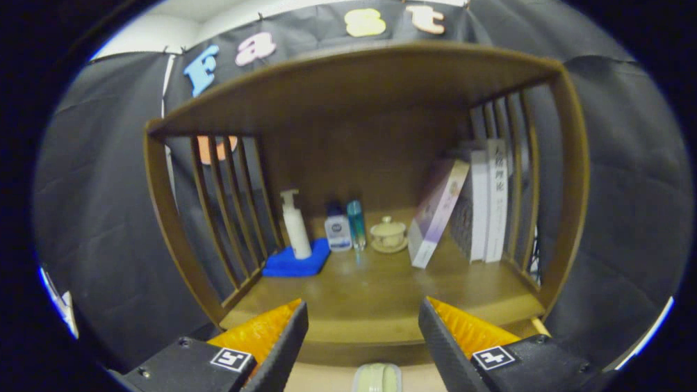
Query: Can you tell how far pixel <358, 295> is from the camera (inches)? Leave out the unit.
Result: 13.5
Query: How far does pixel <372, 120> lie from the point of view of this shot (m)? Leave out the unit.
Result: 0.488
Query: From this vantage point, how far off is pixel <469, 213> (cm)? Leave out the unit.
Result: 36.8
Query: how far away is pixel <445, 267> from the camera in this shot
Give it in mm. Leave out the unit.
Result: 378
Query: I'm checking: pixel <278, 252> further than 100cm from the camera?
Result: nope
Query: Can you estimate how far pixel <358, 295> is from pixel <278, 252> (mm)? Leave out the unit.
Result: 285
